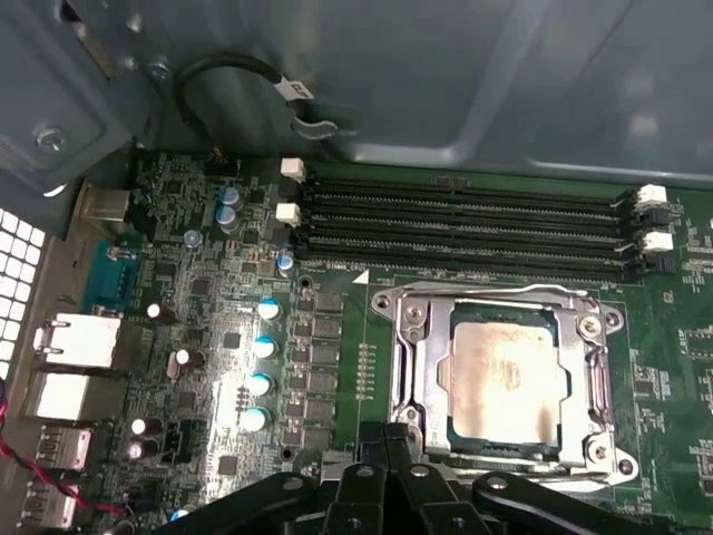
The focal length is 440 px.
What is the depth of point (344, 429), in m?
0.166
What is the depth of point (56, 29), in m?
0.109
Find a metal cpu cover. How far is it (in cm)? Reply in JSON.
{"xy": [514, 379], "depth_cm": 16.5}
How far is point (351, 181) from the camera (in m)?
0.193
